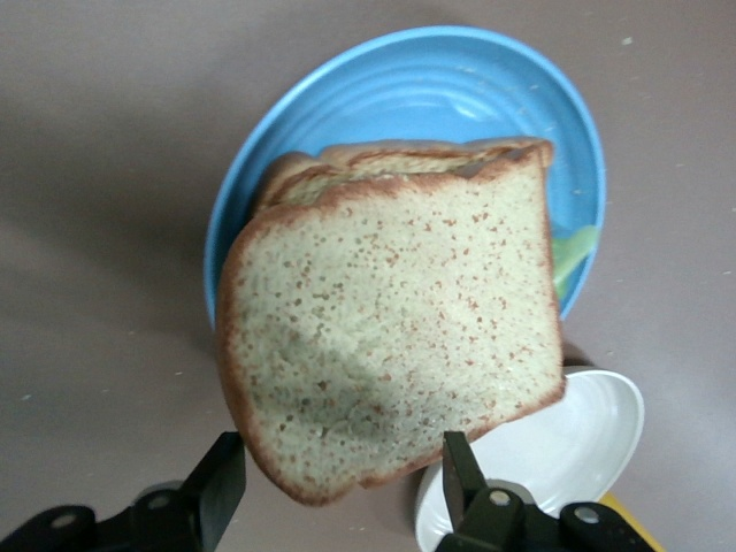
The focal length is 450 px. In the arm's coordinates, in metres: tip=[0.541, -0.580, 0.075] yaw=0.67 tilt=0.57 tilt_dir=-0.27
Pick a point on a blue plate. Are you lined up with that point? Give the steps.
Blue plate: pixel (430, 83)
Spot straight below the gripper: (343, 449)
Error right in the image ≈ 0.067 m
Error up in the image ≈ 0.114 m
Image right, in the arm's axes = (cos(yaw), sin(yaw)) = (cos(0.67), sin(0.67)) = (0.784, 0.621)
Image up, in the arm's axes = (-sin(yaw), cos(yaw)) = (-0.621, 0.784)
Move = error right * image right + error up * image up = 0.067 * (0.784, 0.621) + 0.114 * (-0.621, 0.784) = (-0.018, 0.131) m
Target = tip + move = (0.541, -0.580) + (-0.018, 0.131) = (0.523, -0.449) m
Length of the move = sqrt((-0.018)^2 + 0.131^2) = 0.132 m
Lined up (within 0.02 m)? 0.132 >= 0.02, so no
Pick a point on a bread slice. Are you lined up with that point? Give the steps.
Bread slice: pixel (389, 316)
Spot straight below the gripper: (343, 449)
Error right in the image ≈ 0.025 m
Error up in the image ≈ 0.046 m
Image right, in the arm's axes = (cos(yaw), sin(yaw)) = (cos(0.67), sin(0.67)) = (0.784, 0.621)
Image up, in the arm's axes = (-sin(yaw), cos(yaw)) = (-0.621, 0.784)
Move = error right * image right + error up * image up = 0.025 * (0.784, 0.621) + 0.046 * (-0.621, 0.784) = (-0.009, 0.052) m
Target = tip + move = (0.541, -0.580) + (-0.009, 0.052) = (0.532, -0.528) m
Length of the move = sqrt((-0.009)^2 + 0.052^2) = 0.053 m
Lined up (within 0.02 m)? 0.053 >= 0.02, so no
